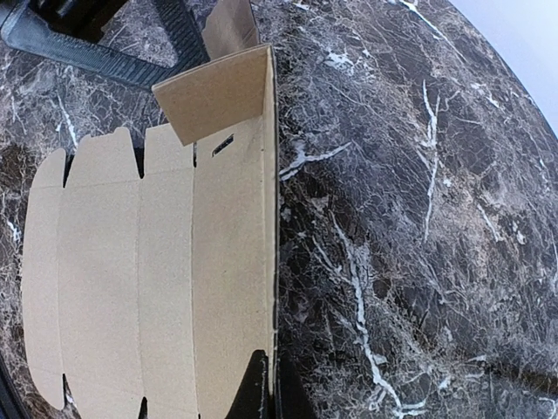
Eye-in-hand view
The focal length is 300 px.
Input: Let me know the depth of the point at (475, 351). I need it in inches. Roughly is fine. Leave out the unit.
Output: 8
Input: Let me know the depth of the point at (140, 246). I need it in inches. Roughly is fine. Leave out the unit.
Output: 8
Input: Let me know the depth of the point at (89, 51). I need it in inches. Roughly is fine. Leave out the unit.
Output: 3
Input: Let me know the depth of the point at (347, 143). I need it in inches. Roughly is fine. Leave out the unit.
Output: 10
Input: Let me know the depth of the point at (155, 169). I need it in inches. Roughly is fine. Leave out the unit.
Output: 9
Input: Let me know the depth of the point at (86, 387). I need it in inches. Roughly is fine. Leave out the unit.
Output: 8
